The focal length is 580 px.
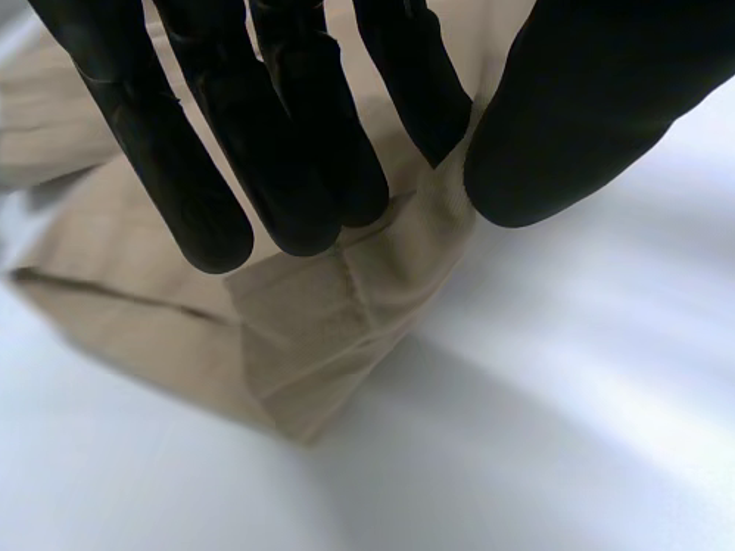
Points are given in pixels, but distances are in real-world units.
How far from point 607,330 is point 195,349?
0.171m

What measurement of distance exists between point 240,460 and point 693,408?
0.161 m

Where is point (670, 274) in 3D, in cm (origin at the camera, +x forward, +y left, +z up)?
(21.3, -11.3, 0.0)

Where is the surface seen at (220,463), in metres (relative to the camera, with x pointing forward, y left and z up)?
(0.226, 0.057, -0.073)

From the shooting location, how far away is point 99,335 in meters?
0.284

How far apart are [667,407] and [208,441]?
0.170 metres

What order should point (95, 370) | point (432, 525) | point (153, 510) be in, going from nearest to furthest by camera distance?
1. point (432, 525)
2. point (153, 510)
3. point (95, 370)

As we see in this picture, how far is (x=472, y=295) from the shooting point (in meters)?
0.232

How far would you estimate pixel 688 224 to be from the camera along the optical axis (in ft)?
0.723

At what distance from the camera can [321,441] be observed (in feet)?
0.711

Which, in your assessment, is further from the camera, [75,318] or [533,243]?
[75,318]

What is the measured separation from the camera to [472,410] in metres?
0.207

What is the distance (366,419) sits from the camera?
21.7 centimetres

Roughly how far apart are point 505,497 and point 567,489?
2.0 cm

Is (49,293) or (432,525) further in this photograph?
(49,293)

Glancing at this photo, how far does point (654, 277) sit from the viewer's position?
215mm

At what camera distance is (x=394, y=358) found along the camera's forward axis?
0.225m
